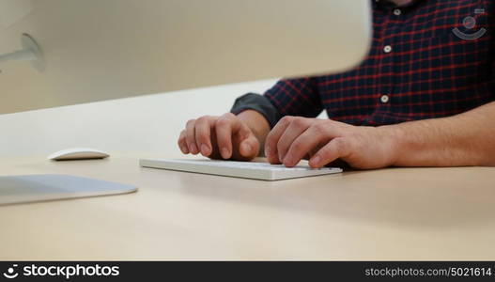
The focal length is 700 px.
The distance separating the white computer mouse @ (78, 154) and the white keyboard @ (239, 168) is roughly 0.448 meters.
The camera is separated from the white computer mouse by 1.170 meters.
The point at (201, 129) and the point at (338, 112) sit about 0.427 meters from each other.
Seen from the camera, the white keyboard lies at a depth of 0.817 meters.
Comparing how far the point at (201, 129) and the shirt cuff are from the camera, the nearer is the point at (201, 129).
